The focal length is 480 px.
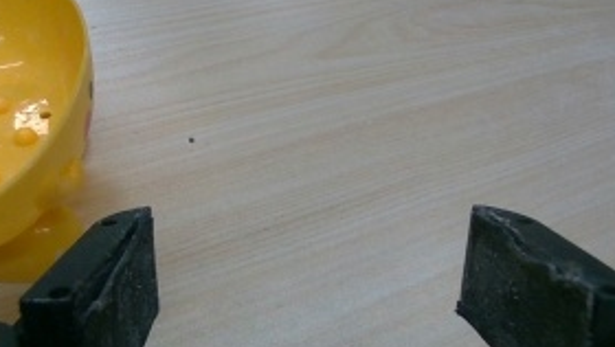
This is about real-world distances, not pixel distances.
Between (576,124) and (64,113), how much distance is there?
23.9cm

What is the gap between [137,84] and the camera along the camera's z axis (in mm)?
224

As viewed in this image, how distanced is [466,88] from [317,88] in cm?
8.2

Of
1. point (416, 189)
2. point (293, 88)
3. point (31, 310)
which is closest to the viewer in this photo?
point (31, 310)

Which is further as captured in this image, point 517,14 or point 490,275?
point 517,14

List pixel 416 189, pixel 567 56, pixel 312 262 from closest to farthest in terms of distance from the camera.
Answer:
1. pixel 312 262
2. pixel 416 189
3. pixel 567 56

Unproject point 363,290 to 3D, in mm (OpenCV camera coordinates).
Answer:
(19, 41, 167)

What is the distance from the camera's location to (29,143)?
160 mm

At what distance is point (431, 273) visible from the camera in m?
0.177

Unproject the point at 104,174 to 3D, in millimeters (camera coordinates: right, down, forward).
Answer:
(-81, 0, 185)

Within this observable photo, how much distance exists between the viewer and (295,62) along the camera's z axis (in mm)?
254

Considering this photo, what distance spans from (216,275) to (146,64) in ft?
0.410

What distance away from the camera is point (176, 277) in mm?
159

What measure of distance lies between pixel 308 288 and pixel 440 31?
20.1 centimetres

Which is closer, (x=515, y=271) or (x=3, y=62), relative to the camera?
(x=515, y=271)

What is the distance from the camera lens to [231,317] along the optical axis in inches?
6.00

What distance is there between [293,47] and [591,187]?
160mm

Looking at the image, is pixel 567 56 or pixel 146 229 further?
pixel 567 56

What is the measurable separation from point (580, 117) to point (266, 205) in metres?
0.177

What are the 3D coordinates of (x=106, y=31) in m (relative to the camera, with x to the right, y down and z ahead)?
(-0.106, -0.075, 0.249)

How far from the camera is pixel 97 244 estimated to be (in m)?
0.079

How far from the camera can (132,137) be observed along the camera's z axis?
0.201 metres

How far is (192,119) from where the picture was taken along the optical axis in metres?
0.213
